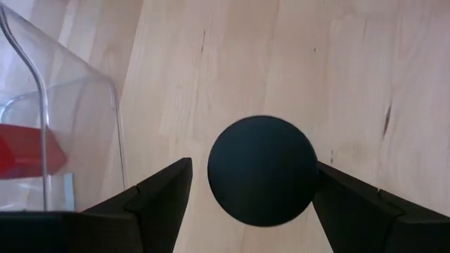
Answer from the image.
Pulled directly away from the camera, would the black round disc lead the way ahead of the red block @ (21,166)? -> No
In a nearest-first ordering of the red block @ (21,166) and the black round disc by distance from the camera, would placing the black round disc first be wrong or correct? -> Correct
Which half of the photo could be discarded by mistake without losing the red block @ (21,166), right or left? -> Right
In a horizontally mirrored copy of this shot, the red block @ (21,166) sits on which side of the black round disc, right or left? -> Right
